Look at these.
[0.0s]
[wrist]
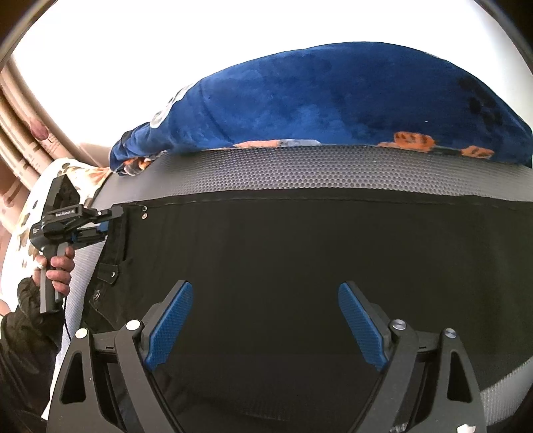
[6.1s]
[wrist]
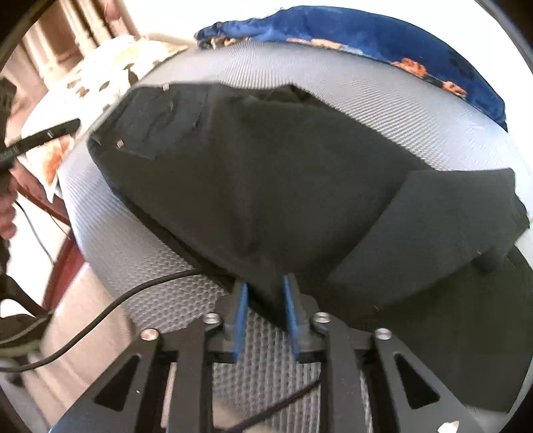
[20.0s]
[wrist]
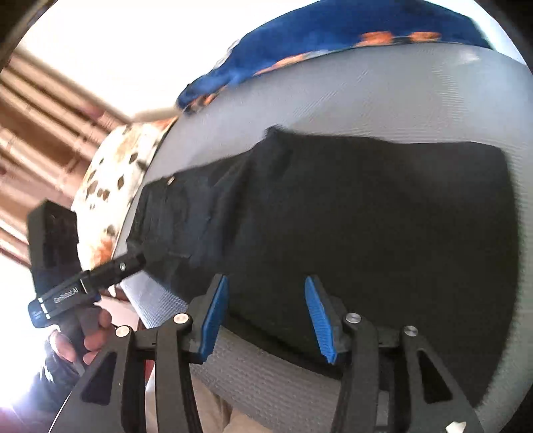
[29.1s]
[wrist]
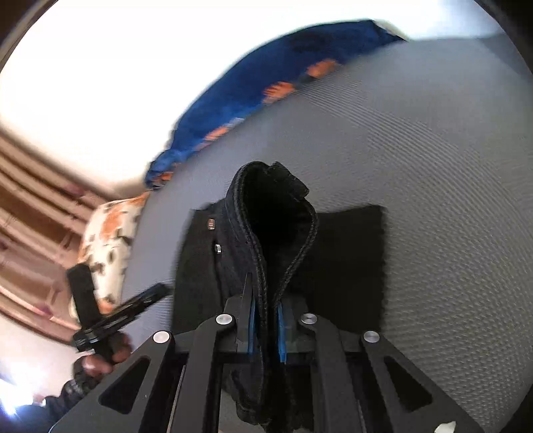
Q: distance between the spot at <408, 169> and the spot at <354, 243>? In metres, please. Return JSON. {"estimate_m": 0.096}
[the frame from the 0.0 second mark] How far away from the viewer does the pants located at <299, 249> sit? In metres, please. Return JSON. {"estimate_m": 0.177}
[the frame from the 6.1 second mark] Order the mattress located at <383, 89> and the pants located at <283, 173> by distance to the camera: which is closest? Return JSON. {"estimate": "pants"}
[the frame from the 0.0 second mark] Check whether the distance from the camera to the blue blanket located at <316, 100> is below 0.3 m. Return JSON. {"estimate": true}
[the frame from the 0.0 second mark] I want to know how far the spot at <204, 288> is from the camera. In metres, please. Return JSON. {"estimate_m": 0.185}
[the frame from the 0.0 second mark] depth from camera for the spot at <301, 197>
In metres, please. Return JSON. {"estimate_m": 0.206}
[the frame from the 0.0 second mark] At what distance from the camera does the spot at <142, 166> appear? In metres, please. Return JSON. {"estimate_m": 0.386}
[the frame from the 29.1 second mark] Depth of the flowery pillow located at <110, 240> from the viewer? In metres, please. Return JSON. {"estimate_m": 0.677}
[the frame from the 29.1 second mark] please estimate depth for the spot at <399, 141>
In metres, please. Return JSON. {"estimate_m": 0.178}
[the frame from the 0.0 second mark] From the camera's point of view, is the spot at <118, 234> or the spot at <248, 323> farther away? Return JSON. {"estimate": "spot at <118, 234>"}
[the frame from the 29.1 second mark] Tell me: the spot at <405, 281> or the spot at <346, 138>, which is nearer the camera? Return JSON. {"estimate": "spot at <405, 281>"}
